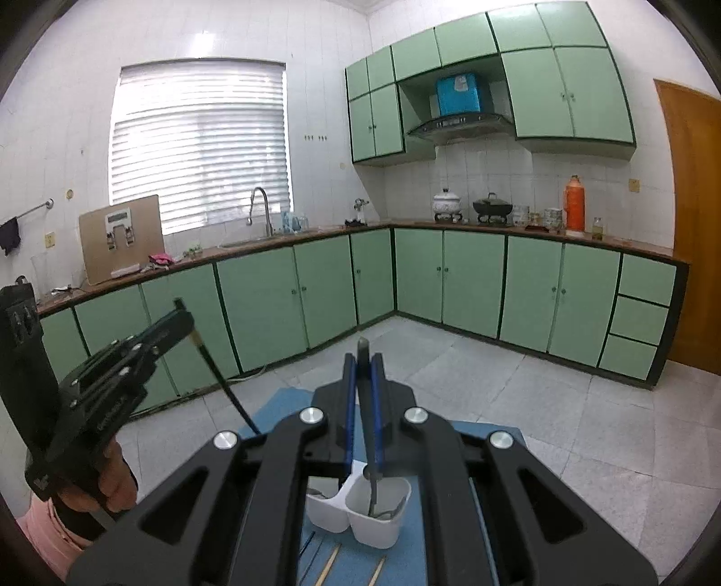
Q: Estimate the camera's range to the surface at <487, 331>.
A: 5.8 feet
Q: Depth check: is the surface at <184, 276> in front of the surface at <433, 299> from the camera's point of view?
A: yes
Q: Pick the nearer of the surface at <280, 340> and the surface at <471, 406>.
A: the surface at <471, 406>
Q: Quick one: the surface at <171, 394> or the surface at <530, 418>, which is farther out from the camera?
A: the surface at <171, 394>
